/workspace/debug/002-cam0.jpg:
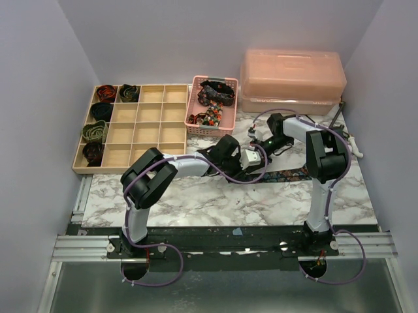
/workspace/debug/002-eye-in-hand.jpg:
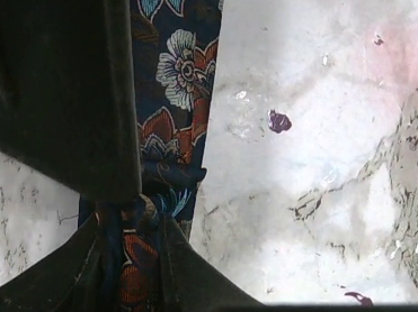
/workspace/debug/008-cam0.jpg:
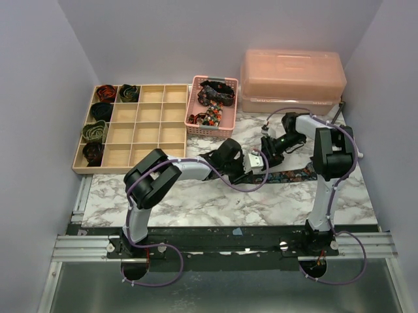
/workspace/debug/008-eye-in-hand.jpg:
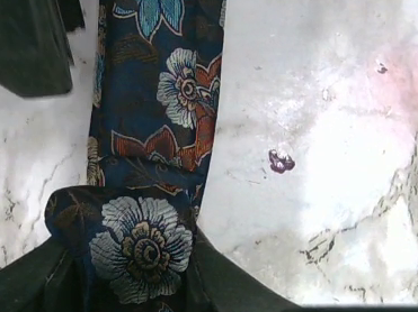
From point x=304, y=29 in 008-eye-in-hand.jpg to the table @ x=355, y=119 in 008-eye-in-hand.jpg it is 4 centimetres.
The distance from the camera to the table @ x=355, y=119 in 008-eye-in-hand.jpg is 16 centimetres.
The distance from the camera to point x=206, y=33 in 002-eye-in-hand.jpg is 15 centimetres.
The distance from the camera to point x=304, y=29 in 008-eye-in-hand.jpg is 16 centimetres.
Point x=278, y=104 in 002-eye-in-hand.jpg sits 17 centimetres from the camera.
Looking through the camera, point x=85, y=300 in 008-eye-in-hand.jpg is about 10 centimetres away.
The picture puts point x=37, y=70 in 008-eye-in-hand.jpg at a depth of 9 centimetres.
